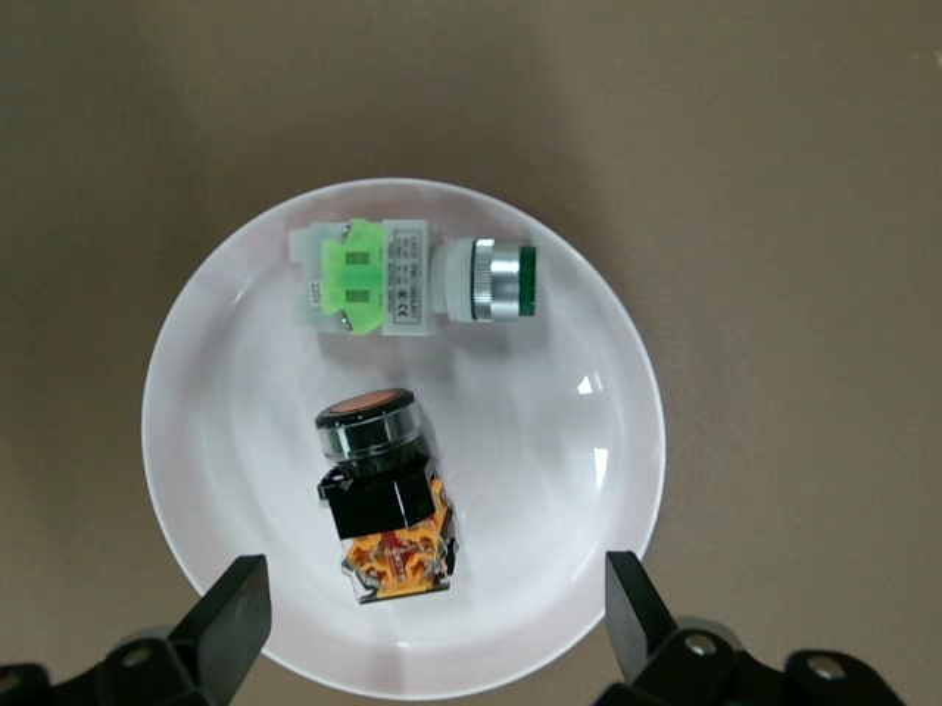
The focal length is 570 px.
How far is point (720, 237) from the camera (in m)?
0.196
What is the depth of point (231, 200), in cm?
21.2
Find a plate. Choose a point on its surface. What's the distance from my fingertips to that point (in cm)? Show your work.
Where the fingertips would meet: pixel (437, 562), depth ~ 16.4 cm
Plate: pixel (540, 405), depth ~ 20.6 cm
Ahead = object depth - fingertip depth = 20.6 - 16.4 = 4.2 cm
Right of the fingertips ~ 3.5 cm
Down from the fingertips ~ -4.2 cm
Distance = sqrt(ahead**2 + right**2 + down**2) = sqrt(4.2**2 + 3.5**2 + (-4.2)**2) = 6.9 cm
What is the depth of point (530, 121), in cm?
19.9
